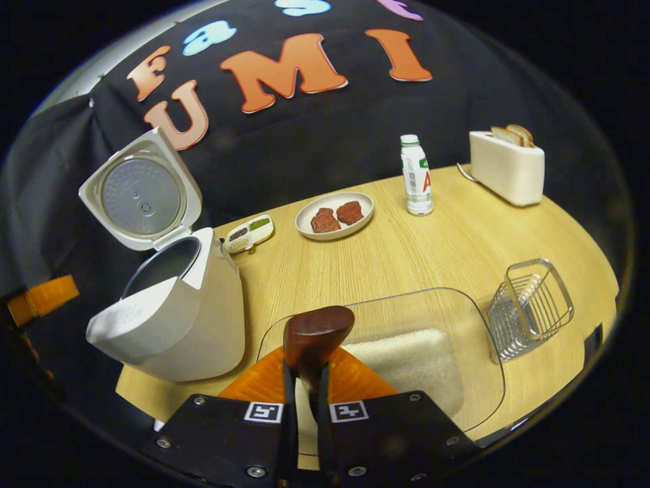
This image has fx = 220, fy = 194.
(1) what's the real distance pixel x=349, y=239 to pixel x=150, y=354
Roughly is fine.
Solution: Roughly 417 mm.
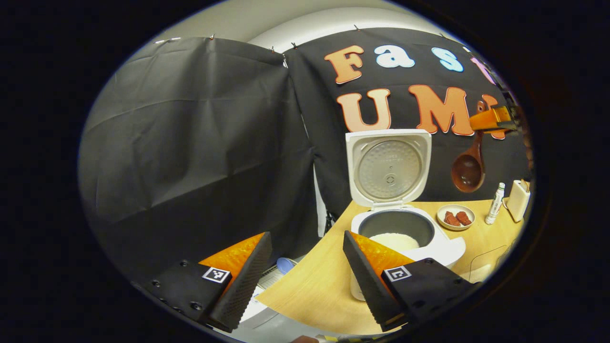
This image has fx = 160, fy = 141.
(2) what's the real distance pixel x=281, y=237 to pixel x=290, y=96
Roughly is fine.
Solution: Roughly 1118 mm.
